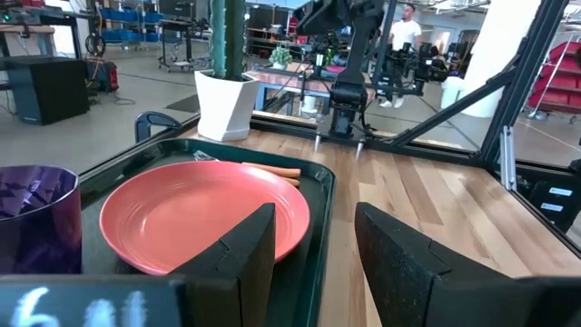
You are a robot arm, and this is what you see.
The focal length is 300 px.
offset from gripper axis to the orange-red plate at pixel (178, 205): 17.2 cm to the left, then 13.8 cm down
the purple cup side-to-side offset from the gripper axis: 23.3 cm to the left
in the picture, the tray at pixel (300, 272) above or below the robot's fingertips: below
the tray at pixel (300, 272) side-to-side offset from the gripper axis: 0.2 cm to the left
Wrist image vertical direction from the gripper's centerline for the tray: down
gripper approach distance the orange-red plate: 27.2 cm
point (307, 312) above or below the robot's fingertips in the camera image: below
